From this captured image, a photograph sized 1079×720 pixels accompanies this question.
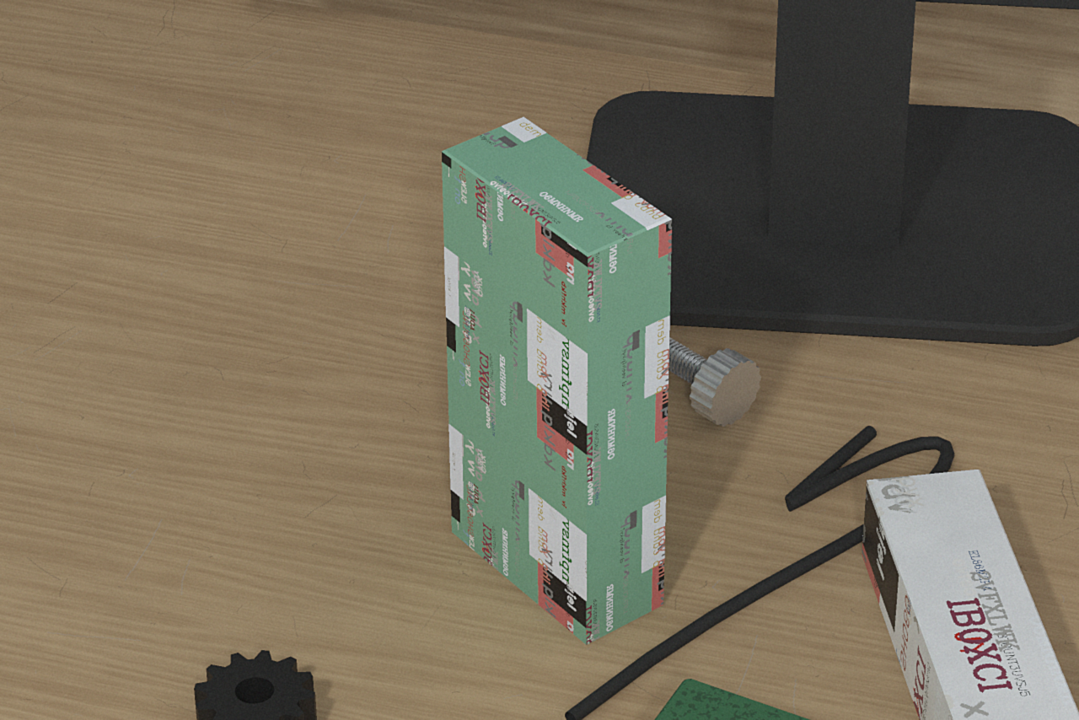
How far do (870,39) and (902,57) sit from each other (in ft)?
0.051

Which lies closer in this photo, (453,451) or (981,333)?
(453,451)

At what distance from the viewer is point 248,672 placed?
1177 millimetres

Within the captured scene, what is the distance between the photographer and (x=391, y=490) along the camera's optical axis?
1292 millimetres

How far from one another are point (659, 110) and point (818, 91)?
5.56 inches

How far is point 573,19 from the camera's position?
5.665ft

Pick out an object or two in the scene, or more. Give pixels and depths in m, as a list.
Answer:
- box [557,375]: 1.161 m

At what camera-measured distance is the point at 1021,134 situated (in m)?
1.476

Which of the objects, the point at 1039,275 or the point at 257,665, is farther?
the point at 1039,275

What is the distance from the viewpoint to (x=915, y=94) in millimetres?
1692

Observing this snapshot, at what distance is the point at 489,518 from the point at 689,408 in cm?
12.7

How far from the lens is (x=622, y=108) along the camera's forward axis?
1.495m

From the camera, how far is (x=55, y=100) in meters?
1.522

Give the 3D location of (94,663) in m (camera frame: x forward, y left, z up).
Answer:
(1.212, 0.161, -0.110)

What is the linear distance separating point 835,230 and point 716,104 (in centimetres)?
11.9

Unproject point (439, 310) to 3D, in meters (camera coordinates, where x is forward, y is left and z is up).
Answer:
(1.388, 0.042, 0.020)

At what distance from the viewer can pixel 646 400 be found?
1171 millimetres

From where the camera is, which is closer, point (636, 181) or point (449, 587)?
point (449, 587)
